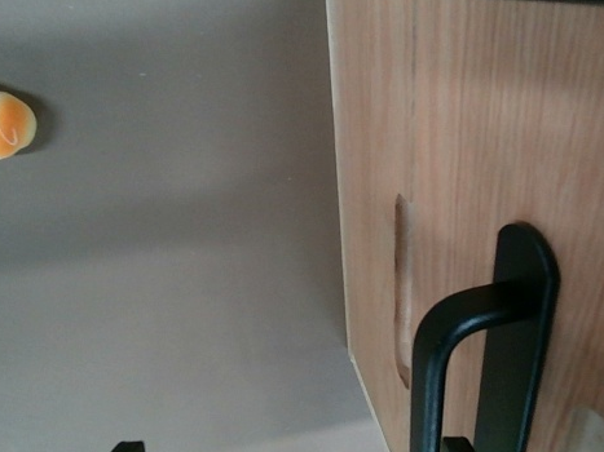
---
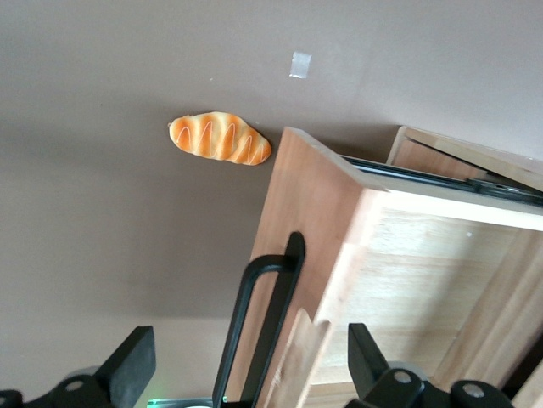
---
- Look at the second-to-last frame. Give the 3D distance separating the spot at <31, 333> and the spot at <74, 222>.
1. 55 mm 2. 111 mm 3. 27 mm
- 2. 111 mm
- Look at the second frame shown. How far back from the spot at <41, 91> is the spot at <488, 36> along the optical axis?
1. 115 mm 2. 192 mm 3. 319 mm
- 1. 115 mm
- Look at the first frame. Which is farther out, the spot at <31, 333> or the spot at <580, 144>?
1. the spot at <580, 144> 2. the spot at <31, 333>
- 2. the spot at <31, 333>
